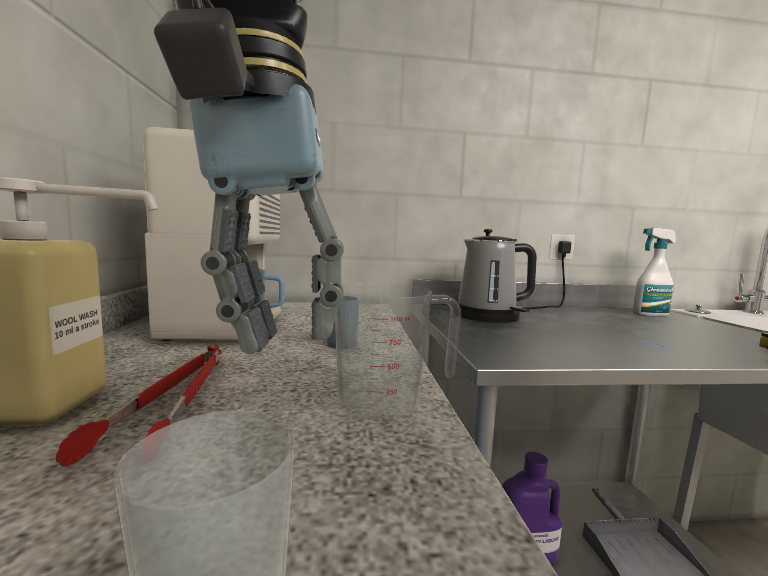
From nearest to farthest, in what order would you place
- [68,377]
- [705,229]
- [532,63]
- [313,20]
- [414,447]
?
[414,447] < [68,377] < [313,20] < [532,63] < [705,229]

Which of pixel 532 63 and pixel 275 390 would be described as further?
pixel 532 63

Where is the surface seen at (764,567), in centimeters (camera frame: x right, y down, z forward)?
(130.6, 95.9, 121.4)

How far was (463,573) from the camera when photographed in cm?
22.4

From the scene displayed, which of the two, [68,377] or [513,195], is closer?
[68,377]

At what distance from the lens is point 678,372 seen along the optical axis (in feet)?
2.044

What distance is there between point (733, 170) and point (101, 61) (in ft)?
5.970

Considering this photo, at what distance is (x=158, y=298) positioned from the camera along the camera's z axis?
63.4 centimetres

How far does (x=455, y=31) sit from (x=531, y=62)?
0.252 metres

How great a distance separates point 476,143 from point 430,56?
28.5 centimetres

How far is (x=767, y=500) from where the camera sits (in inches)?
56.41

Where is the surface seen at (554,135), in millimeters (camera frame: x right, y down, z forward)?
(542, -484, 1124)

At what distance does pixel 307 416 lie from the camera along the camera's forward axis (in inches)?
16.09

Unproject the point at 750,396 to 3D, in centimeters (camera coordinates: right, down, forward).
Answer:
(103.8, 30.7, 100.2)

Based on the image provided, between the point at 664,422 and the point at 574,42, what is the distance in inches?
53.65

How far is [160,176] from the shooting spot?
0.605m

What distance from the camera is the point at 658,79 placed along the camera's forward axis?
1.134 m

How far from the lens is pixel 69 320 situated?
382 mm

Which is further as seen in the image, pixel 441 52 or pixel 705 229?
pixel 705 229

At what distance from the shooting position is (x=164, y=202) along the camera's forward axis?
0.612m

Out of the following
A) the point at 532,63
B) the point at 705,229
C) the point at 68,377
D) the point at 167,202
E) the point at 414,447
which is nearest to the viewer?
the point at 414,447

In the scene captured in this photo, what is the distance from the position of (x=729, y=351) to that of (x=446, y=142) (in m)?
0.863

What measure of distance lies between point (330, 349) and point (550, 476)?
1129 mm
